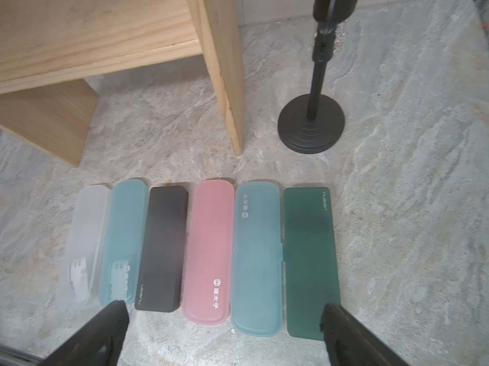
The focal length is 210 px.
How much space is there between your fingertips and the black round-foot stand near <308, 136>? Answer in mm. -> The separation between the fingertips and the black round-foot stand near <308, 136> measures 336 millimeters.
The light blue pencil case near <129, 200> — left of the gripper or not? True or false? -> true
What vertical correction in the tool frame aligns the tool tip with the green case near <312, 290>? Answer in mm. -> The gripper's vertical error to the green case near <312, 290>, expressed in its own frame, is 153 millimeters down.
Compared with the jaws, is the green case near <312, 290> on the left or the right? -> Relative to the end effector, the green case near <312, 290> falls on the right.
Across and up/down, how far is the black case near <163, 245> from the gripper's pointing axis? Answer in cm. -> Aligning the claw with the black case near <163, 245> in the gripper's own frame takes 10.6 centimeters left and 14.8 centimeters down.
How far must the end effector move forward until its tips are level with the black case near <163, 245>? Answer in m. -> Only counting the approach direction, the black case near <163, 245> is forward of the fingertip plane by 0.220 meters.
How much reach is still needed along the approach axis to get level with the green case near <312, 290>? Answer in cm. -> The fingertips would draw even with the green case near <312, 290> after a forward move of 13.8 centimeters.
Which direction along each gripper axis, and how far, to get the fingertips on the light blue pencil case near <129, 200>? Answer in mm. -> The TCP reaches the light blue pencil case near <129, 200> after a tool-frame translation of 194 millimeters left, 109 millimeters down and 303 millimeters forward.
